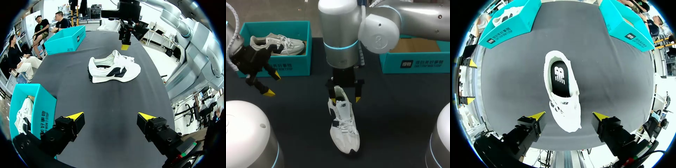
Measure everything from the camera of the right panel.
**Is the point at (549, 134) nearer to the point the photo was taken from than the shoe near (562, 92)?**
no

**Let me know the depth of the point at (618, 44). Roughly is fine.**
0.28 m

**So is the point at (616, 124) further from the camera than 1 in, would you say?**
yes

